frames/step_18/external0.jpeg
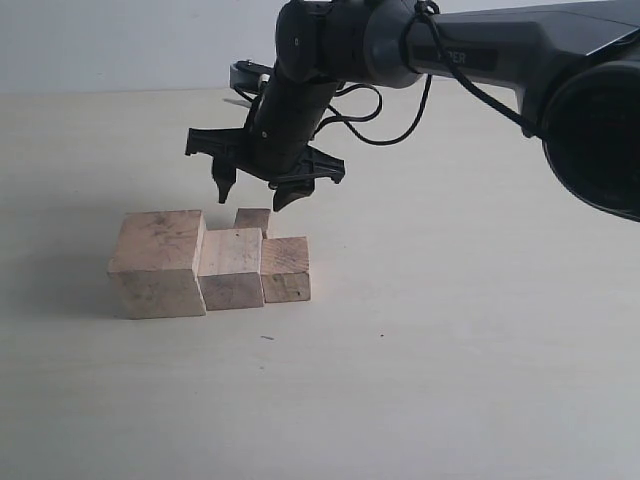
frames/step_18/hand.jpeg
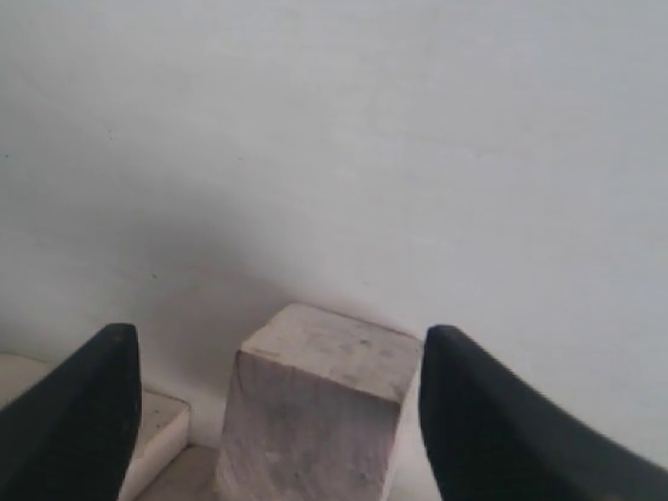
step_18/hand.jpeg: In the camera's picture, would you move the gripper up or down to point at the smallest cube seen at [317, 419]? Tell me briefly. Down from the camera's view.
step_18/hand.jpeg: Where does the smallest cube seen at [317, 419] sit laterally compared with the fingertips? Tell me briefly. 9 mm to the right, roughly.
